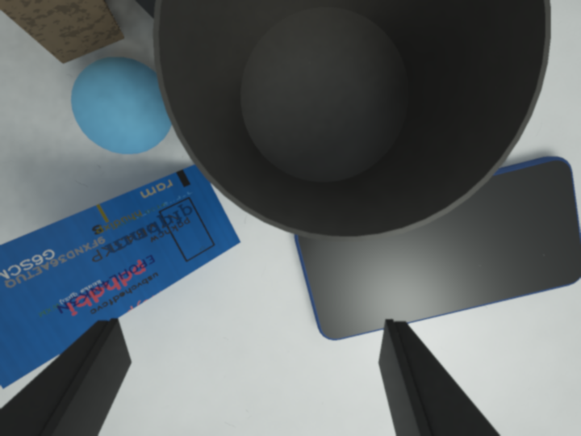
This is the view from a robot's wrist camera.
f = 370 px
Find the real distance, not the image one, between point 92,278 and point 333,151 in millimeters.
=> 128
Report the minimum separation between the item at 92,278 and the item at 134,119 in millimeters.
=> 14
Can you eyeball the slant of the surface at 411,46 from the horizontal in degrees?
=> 77
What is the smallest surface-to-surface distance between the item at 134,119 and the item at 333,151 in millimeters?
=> 23
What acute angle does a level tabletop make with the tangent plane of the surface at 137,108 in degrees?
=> 36
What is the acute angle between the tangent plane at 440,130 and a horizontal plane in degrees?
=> 82
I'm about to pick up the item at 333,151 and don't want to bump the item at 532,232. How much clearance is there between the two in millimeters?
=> 12
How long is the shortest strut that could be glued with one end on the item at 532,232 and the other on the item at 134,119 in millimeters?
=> 78
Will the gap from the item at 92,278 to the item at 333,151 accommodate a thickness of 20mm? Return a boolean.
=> True
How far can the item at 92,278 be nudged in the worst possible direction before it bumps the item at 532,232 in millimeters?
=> 29
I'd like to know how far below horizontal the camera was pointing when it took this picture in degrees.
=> 81
